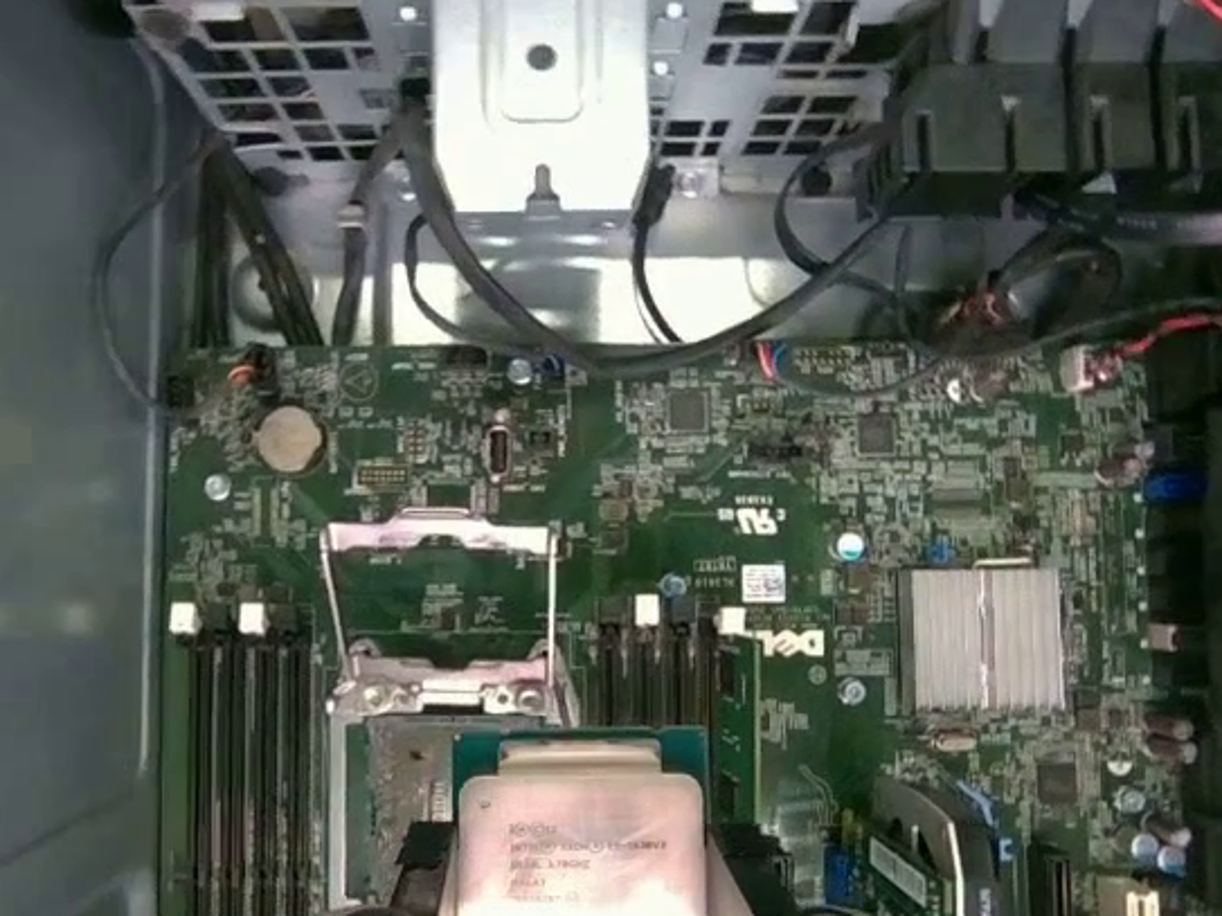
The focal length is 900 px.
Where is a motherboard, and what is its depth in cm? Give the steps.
Pixel: (777, 606)
Endpoints: (168, 616), (1159, 691)
Apparent span = √((1159 - 168)² + (691 - 616)²) = 994 px
Real span ≈ 29.6 cm
Depth = focal length · real span / apparent span = 900 · 29.6 / 994 = 26.8 cm
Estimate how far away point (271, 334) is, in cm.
29.6
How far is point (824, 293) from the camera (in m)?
0.29
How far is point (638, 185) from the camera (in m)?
0.20
